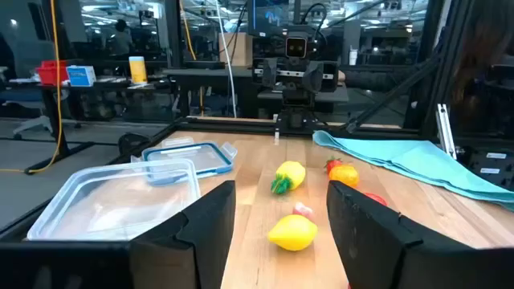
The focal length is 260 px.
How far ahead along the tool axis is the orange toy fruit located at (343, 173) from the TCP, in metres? around 0.327 metres
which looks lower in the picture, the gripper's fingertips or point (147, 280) point (147, 280)
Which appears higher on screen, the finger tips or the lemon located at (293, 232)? the finger tips
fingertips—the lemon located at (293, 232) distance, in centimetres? around 22.4 centimetres
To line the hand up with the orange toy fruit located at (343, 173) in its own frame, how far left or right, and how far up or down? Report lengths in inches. 5.5 inches to the right, then 5.9 inches down
